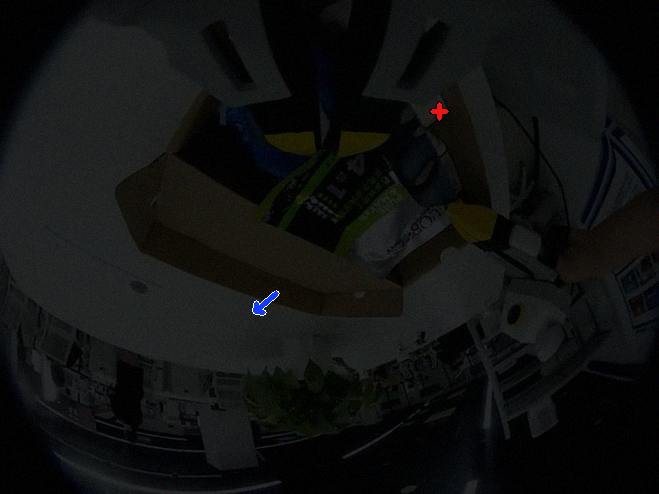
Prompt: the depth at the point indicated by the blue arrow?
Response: I'd estimate 42 centimeters.

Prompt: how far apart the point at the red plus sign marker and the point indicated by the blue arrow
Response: Roughly 44 centimeters in a straight line.

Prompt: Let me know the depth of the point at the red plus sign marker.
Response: I'd estimate 13 centimeters.

